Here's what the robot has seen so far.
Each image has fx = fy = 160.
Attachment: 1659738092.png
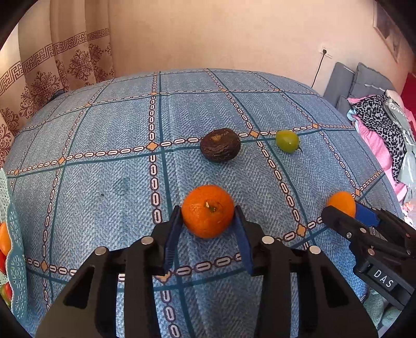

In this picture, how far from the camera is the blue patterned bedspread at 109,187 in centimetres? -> Looks like 13.3 centimeters.
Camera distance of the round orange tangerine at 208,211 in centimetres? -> The round orange tangerine at 208,211 sits about 10.1 centimeters away.
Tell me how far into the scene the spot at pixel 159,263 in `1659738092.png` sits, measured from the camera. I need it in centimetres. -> Roughly 6.6 centimeters from the viewpoint.
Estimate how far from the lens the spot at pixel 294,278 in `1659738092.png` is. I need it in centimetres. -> It's 9.6 centimeters away.
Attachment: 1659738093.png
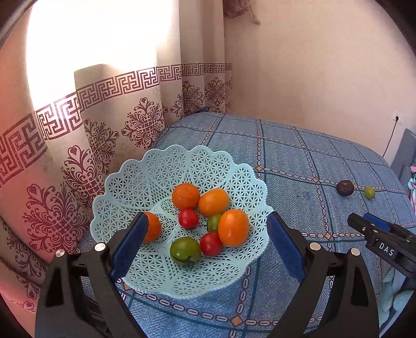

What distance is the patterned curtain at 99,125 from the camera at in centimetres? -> 29.2 centimeters, roughly.
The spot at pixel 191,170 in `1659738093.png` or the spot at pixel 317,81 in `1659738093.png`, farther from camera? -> The spot at pixel 317,81 in `1659738093.png`, by depth.
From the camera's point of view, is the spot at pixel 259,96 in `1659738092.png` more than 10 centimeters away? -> Yes.
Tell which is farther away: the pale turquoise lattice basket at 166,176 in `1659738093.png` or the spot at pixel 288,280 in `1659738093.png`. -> Farther: the pale turquoise lattice basket at 166,176 in `1659738093.png`
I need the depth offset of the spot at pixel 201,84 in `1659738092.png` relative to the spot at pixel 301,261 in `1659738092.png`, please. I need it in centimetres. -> The spot at pixel 201,84 in `1659738092.png` is 21.8 centimeters farther back.
